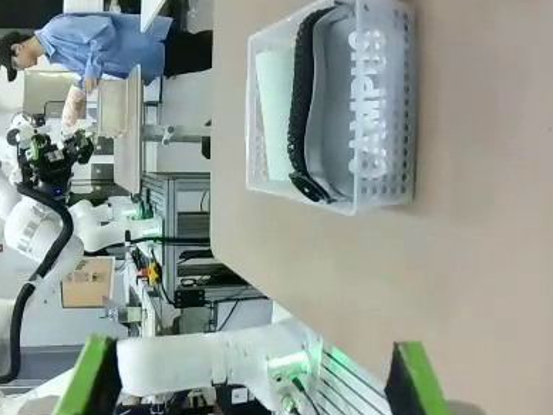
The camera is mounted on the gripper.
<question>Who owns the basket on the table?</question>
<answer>The photo can't tell us.</answer>
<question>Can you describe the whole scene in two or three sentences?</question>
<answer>The view is turned on its side and shows a tan tabletop holding a translucent basket with a grey item and a pale green item inside. Green-tipped gripper fingers show at the bottom edge. Behind the table are white robot arms, various equipment and a person in a blue shirt and dark cap.</answer>
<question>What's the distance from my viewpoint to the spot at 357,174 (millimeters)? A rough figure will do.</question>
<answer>479</answer>
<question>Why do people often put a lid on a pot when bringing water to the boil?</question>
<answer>A lid traps heat, so the water boils sooner.</answer>
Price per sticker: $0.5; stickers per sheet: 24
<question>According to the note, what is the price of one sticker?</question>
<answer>$0.5</answer>
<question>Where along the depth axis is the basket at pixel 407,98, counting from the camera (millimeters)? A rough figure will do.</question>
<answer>489</answer>
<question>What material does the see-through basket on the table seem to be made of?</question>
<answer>Plastic</answer>
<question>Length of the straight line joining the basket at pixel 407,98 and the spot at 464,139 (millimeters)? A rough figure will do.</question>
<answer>68</answer>
